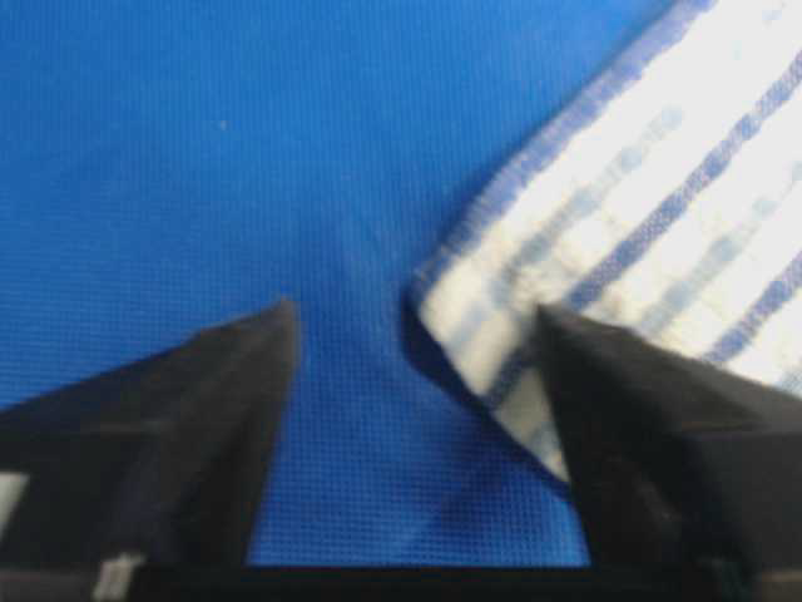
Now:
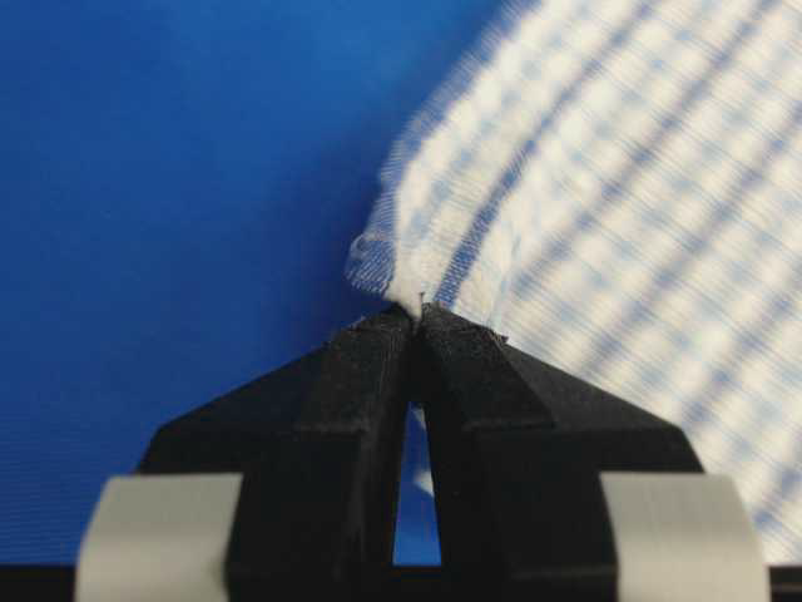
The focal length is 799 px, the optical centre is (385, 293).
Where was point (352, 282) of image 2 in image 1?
moved
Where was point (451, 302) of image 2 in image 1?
moved
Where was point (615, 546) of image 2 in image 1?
on the gripper
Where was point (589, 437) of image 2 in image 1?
on the gripper
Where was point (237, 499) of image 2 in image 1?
on the gripper
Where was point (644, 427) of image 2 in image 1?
on the gripper
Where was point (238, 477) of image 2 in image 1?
on the gripper
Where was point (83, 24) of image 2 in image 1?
out of view
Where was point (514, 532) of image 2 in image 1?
on the gripper
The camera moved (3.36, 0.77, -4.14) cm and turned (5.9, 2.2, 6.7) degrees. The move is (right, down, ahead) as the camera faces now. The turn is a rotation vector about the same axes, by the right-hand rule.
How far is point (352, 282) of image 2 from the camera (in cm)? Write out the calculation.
Match in image 1: it moved, so can't triangulate
Depth by eye ≈ 20.1 cm
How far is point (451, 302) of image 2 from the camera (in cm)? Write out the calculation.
Match in image 1: it moved, so can't triangulate
Depth by eye ≈ 19.5 cm
